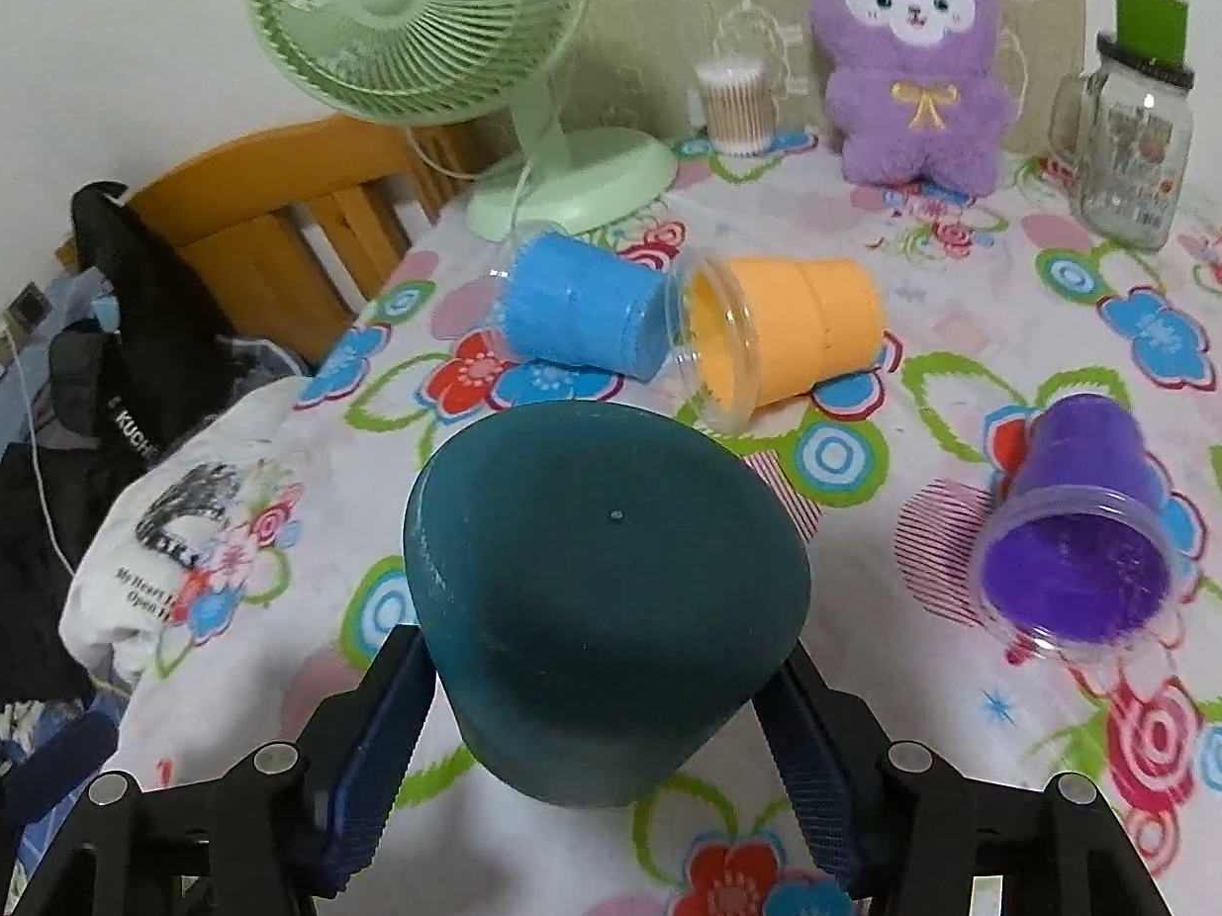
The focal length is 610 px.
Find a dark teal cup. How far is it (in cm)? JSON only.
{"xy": [610, 583], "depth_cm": 9.0}
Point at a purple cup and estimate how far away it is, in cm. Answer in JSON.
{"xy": [1072, 565], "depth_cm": 17.7}
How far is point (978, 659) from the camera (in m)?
0.177
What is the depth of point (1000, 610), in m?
0.179
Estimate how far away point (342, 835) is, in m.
0.065
